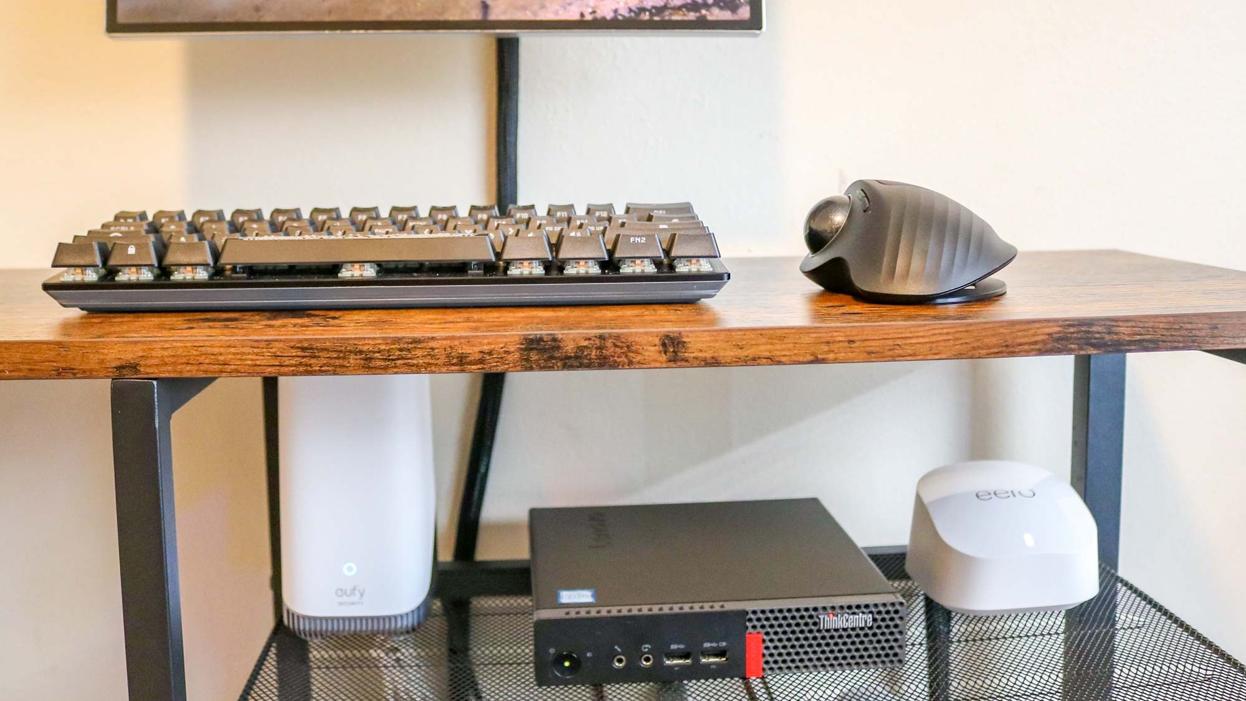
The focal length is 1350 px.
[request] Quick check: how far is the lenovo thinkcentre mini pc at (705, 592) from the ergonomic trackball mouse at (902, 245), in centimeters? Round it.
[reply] 20 cm.
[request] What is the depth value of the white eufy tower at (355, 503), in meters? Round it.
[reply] 0.74 m.
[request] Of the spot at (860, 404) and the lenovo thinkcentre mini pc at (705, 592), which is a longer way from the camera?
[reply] The spot at (860, 404).
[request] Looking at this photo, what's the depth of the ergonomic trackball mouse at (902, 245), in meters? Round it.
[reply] 0.63 m.
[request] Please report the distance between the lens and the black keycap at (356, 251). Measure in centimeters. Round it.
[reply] 62 cm.
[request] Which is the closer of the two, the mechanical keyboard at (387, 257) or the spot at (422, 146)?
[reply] The mechanical keyboard at (387, 257).
